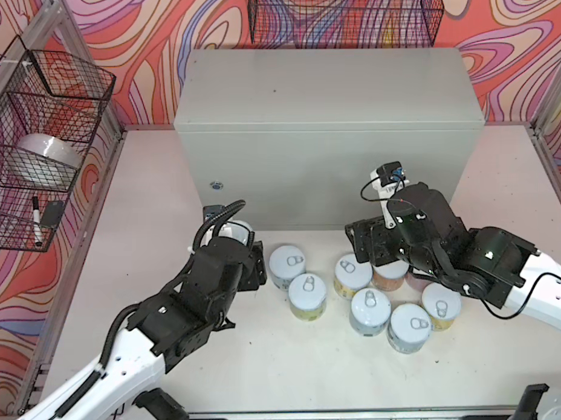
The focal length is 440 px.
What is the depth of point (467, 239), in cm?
56.2
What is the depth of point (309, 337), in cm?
87.4
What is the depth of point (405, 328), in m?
0.824
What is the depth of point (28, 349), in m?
0.881
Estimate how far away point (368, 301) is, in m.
0.852
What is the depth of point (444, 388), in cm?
82.3
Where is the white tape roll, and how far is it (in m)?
(45, 158), 0.713 m
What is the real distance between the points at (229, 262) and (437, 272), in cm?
26.8
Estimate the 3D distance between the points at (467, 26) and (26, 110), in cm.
94.6
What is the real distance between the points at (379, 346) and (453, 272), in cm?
40.8
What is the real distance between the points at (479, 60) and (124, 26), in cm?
87.5
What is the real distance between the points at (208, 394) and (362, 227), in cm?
46.7
